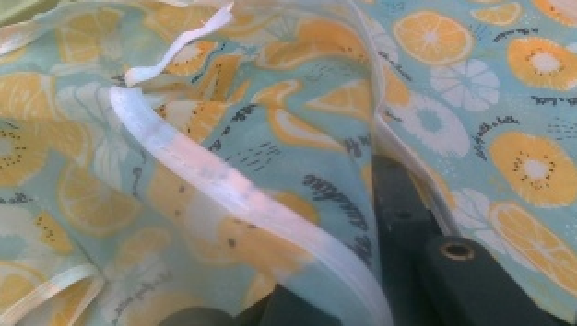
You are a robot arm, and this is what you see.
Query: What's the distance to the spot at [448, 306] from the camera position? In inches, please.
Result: 2.3 inches
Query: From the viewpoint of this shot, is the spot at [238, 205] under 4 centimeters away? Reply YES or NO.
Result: NO
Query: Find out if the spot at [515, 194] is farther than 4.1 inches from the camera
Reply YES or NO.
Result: YES
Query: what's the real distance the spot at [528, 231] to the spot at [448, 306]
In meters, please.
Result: 0.154 meters
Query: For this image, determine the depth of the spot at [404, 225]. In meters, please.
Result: 0.081 meters
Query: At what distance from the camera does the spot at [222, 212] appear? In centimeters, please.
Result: 8.0 centimeters
